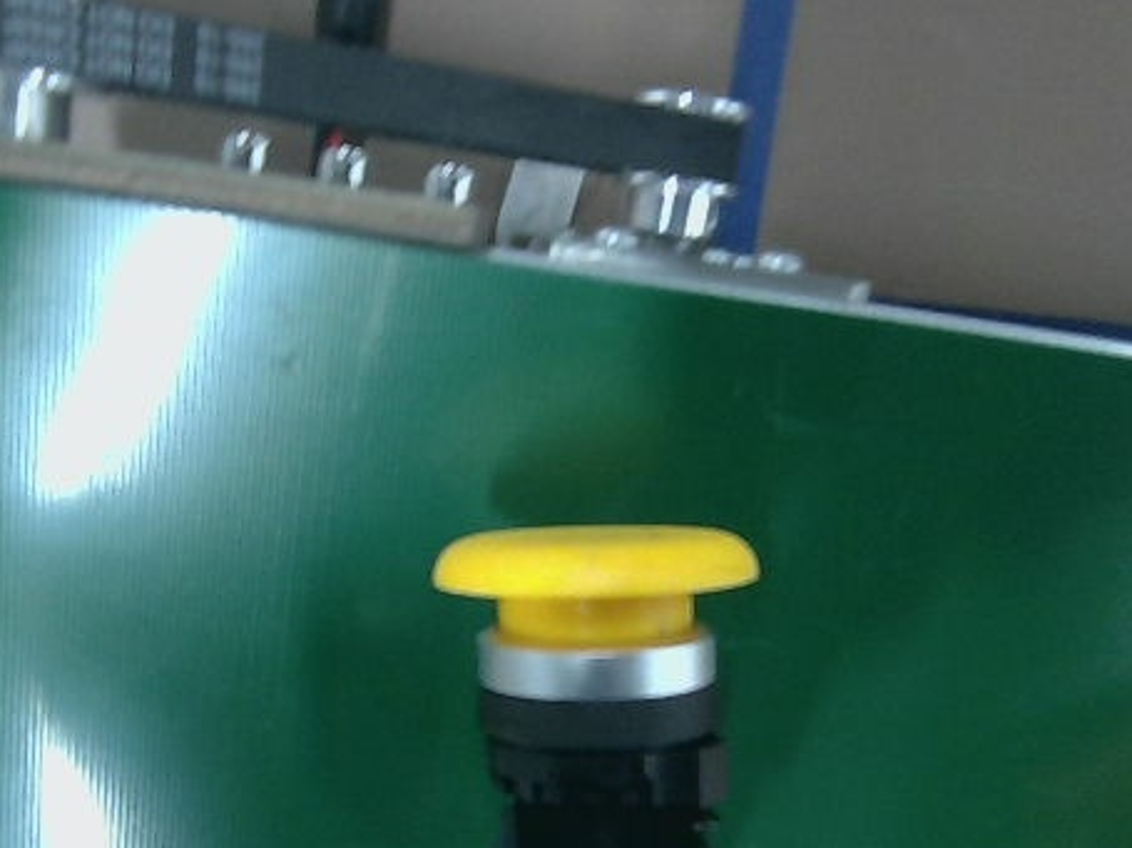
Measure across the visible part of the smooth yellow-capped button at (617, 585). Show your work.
True size ≈ 3.6 cm
Endpoints: (436, 585), (740, 585)
Size in the image = 740 - 436 = 304 px
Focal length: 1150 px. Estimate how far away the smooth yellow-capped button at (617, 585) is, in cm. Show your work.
Depth = focal length * true size / size in the image = 1150 * 3.6 / 304 = 13.6 cm
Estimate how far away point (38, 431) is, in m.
0.161
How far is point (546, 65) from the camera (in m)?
0.219
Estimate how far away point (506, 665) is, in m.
0.133
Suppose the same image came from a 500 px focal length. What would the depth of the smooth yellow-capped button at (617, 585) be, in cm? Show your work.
Depth = focal length * true size / size in the image = 500 * 3.6 / 304 = 5.9 cm
